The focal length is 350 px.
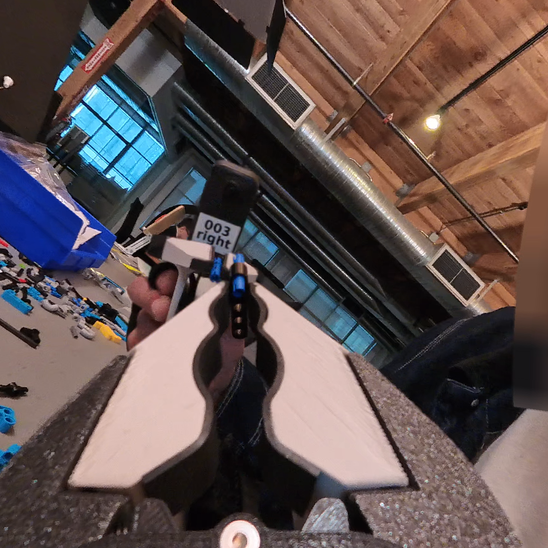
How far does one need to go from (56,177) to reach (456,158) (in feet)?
13.125

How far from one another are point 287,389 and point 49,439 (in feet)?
0.173

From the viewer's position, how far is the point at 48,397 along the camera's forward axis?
0.844ft

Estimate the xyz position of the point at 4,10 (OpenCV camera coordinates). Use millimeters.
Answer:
(-330, -315, 437)

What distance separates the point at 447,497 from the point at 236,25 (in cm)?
103.6

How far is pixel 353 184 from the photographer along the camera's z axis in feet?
12.896

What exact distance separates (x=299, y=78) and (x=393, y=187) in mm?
1732

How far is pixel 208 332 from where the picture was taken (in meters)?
0.100

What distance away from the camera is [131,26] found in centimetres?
408.7

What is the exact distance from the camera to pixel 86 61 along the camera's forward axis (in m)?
3.999

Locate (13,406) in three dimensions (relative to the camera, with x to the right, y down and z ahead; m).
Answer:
(-0.185, 0.094, 0.219)

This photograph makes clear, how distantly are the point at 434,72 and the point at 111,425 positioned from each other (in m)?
3.907

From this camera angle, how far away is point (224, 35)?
36.01 inches

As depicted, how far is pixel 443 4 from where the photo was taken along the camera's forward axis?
8.159 feet

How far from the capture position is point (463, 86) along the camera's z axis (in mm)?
3234

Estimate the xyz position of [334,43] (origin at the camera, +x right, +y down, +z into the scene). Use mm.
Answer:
(560, -2198, 3777)

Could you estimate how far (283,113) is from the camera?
12.018 ft
